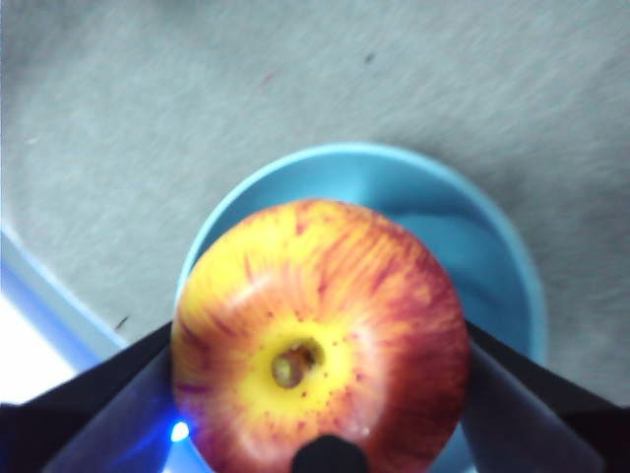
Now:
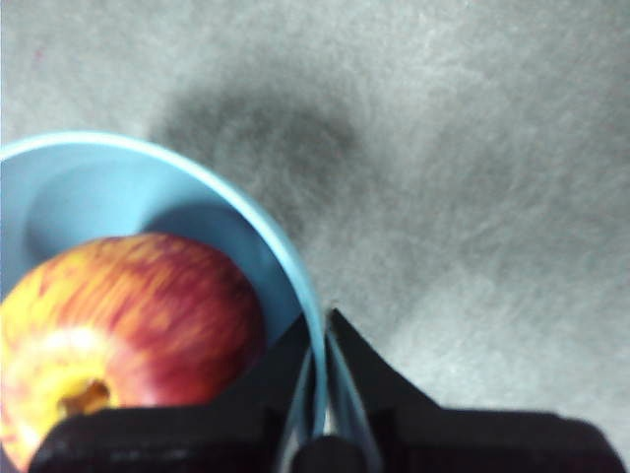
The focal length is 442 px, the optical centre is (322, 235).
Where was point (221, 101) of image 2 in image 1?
[419, 145]
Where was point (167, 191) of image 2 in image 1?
[387, 196]
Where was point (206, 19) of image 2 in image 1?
[426, 85]
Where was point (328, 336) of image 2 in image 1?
on the gripper
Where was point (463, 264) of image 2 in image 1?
[590, 318]
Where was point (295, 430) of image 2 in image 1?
on the gripper
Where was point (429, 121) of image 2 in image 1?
[585, 201]
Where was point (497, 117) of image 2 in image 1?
out of view
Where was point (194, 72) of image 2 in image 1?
[403, 119]
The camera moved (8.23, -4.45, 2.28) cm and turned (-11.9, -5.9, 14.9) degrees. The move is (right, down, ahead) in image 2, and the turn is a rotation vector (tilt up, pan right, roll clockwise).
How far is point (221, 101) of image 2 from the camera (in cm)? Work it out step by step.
In image 1: (419, 145)
Lens distortion: small
Corrected for the turn = (419, 145) rotated by (11.9, 5.9, -14.9) degrees = (435, 9)
Shift in x = 435 - 221 = 214 px
Pixels from centre = 435 - 322 = 113 px
Depth = (focal length * move right - pixels from centre * move ahead) / shift = (442 * 8.23 - 113 * 2.28) / 214 = (3637.66 - 257.64) / 214 = 3380.02 / 214 = 15.8 cm
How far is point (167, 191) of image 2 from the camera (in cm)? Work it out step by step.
In image 1: (387, 196)
Lens distortion: small
Corrected for the turn = (387, 196) rotated by (11.9, 5.9, -14.9) degrees = (413, 77)
Shift in x = 413 - 167 = 246 px
Pixels from centre = 413 - 322 = 91 px
Depth = (focal length * move right - pixels from centre * move ahead) / shift = (442 * 8.23 - 91 * 2.28) / 246 = (3637.66 - 207.48) / 246 = 3430.18 / 246 = 13.9 cm
